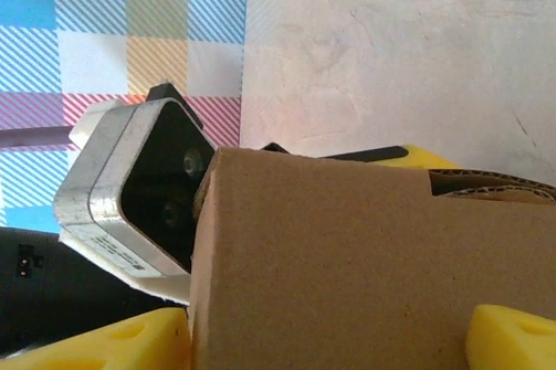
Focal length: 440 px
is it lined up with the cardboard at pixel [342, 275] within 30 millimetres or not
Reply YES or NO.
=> YES
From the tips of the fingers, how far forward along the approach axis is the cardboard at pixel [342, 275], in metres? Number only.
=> 0.006
